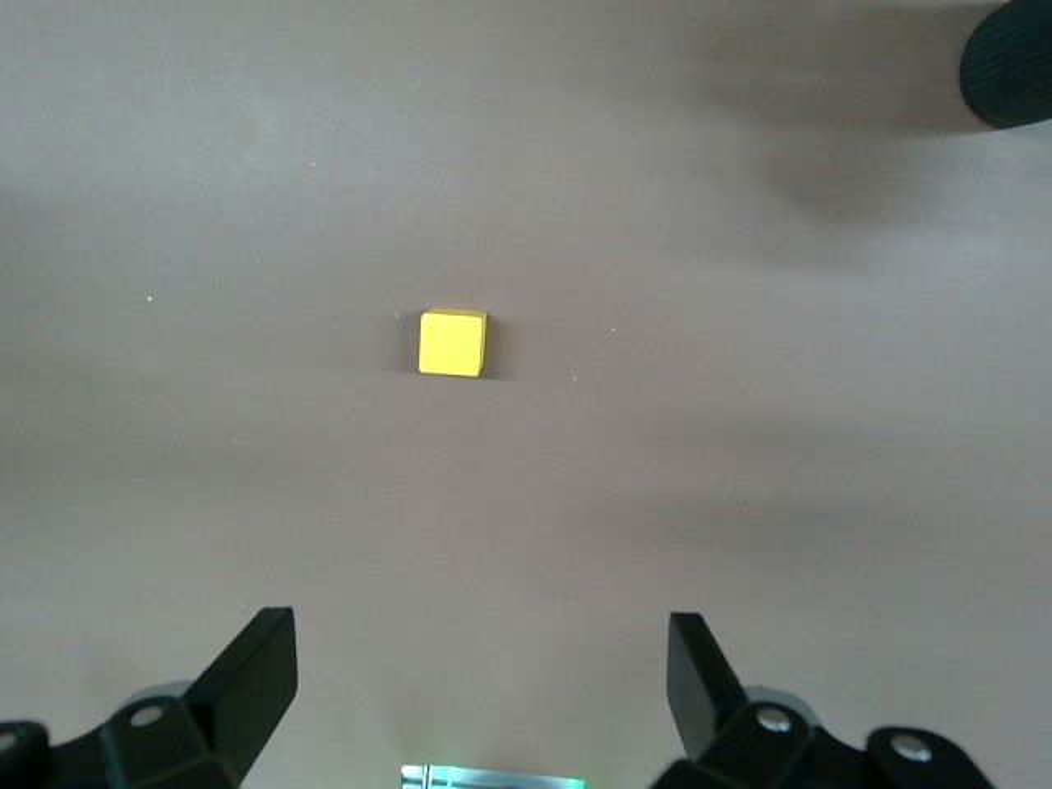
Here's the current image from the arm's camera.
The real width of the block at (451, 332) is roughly 5.2 cm.
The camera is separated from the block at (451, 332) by 51.6 cm.
